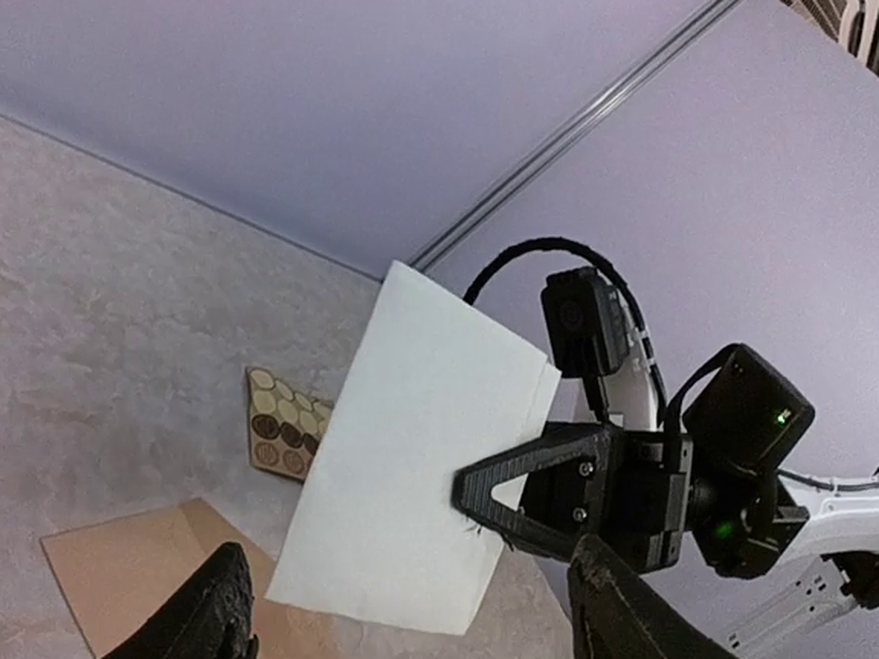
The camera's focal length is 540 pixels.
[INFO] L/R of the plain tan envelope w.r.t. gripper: Left.
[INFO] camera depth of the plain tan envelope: 266 mm.
